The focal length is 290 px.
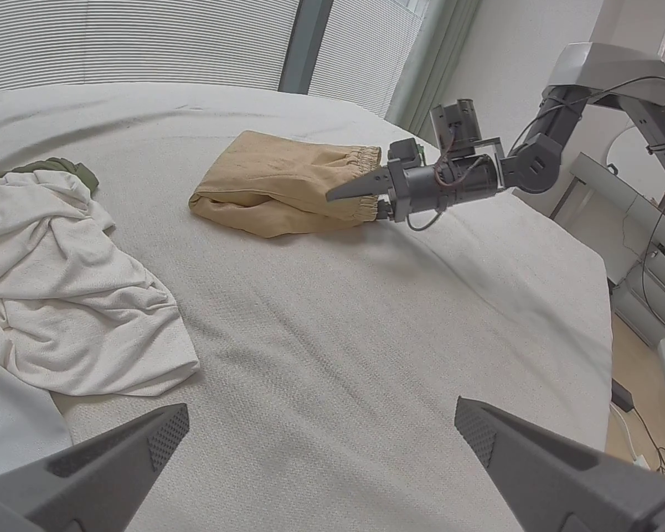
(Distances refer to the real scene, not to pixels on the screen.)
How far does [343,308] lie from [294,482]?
0.520 feet

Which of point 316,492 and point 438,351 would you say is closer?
point 316,492

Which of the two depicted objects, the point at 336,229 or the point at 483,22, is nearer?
the point at 336,229

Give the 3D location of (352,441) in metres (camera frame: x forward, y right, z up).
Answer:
(0.179, 0.015, -0.121)

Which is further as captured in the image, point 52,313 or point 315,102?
point 315,102

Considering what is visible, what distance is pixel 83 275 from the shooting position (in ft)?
0.545

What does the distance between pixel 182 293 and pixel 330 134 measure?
0.646 meters

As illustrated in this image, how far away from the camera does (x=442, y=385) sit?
0.782ft

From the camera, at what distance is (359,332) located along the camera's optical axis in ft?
0.849

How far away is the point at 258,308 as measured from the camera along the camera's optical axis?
0.794 ft

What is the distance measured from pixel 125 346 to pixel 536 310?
50.6 cm

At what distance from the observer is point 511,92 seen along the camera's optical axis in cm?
146.3

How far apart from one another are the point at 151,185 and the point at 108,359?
0.252 metres

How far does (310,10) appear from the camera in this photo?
1.050 meters

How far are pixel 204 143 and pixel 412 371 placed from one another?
47.9 centimetres

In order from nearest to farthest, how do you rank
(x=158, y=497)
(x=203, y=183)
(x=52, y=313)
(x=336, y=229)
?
1. (x=158, y=497)
2. (x=52, y=313)
3. (x=203, y=183)
4. (x=336, y=229)

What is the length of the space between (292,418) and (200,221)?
0.759ft

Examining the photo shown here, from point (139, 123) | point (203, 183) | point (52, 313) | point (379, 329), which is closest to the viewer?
point (52, 313)

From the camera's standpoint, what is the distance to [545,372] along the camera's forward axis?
286 mm

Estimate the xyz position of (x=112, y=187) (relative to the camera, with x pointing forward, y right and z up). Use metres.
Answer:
(0.291, -0.273, 0.097)

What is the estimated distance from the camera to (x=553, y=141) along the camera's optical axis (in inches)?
10.42

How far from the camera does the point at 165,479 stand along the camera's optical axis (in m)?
0.123

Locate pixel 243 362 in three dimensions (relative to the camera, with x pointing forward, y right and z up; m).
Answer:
(0.200, -0.065, -0.072)
